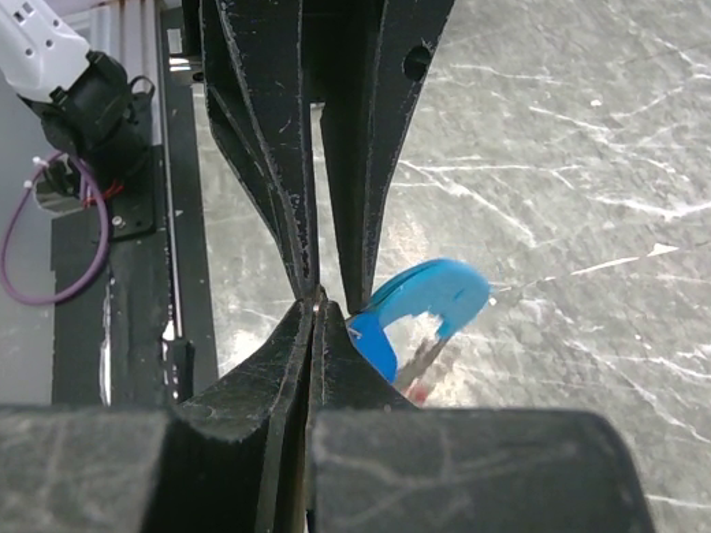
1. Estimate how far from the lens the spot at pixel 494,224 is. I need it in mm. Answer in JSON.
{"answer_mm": 524}
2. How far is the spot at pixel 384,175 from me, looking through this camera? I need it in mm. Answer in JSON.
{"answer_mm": 156}
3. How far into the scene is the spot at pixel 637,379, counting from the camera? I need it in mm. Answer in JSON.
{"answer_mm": 451}
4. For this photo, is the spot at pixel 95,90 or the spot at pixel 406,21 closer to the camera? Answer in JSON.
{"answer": "spot at pixel 406,21"}
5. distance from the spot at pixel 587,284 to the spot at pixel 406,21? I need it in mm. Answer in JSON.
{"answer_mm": 415}
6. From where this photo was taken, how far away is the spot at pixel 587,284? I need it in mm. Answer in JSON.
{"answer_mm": 489}
